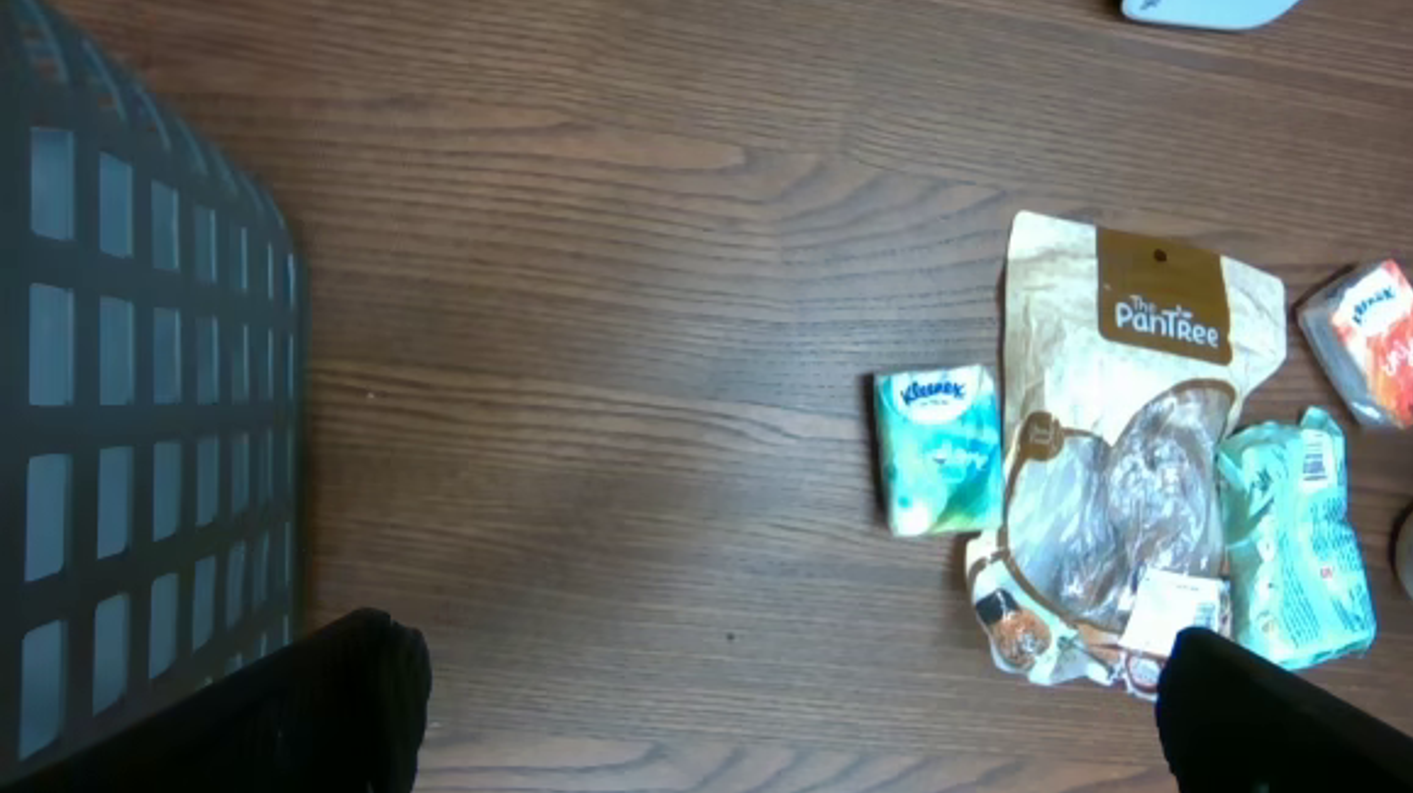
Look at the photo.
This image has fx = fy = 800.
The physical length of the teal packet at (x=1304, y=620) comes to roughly 11.8 cm.
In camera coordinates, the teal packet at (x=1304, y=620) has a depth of 38.6 cm.
